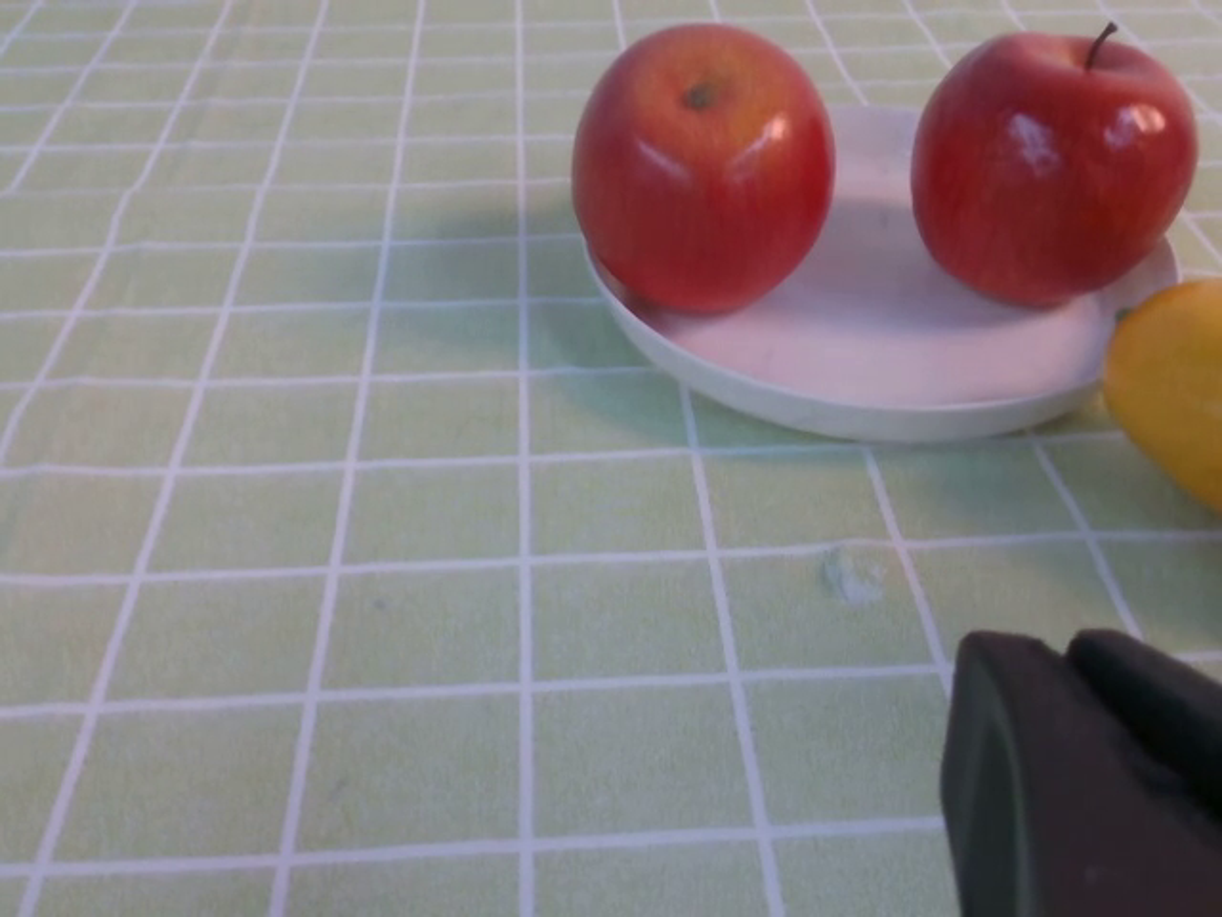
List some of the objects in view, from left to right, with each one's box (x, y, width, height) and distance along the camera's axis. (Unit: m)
- red apple: [571, 23, 263, 290], 0.316 m
- white plate: [586, 107, 594, 334], 0.359 m
- red apple: [911, 25, 286, 284], 0.324 m
- yellow fruit: [1102, 279, 120, 233], 0.283 m

